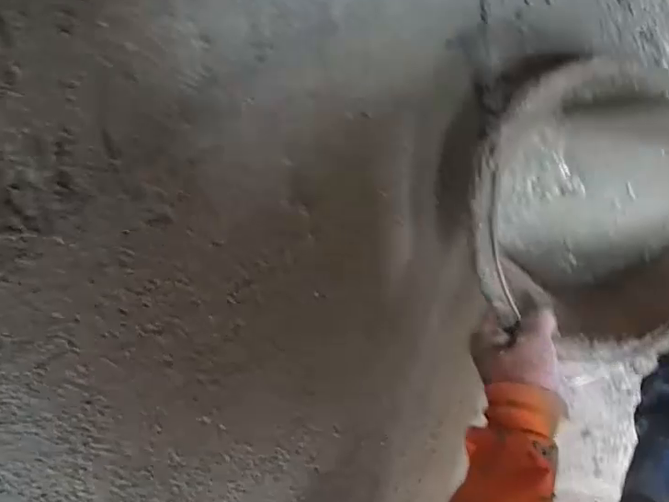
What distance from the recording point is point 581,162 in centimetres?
48.6

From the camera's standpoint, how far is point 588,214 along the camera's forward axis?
1.667ft

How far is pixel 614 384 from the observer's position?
83.0cm

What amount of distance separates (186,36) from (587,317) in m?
0.39

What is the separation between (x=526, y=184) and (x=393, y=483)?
32.2cm

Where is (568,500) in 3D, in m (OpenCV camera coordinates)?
(0.534, 0.600, 1.171)

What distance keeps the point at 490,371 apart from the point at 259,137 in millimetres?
240

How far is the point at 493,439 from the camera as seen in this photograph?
0.37 metres

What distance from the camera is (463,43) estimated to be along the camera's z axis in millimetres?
559

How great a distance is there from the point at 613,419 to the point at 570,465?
0.798 ft

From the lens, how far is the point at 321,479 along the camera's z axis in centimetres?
40.3

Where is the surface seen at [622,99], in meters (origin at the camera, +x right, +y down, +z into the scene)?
(0.234, -0.137, 0.426)

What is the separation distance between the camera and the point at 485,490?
357mm

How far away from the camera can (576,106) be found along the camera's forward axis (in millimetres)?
453

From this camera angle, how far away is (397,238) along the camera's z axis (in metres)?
0.49

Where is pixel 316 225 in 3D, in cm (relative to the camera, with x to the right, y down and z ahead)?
(-1.2, -1.6, 36.9)
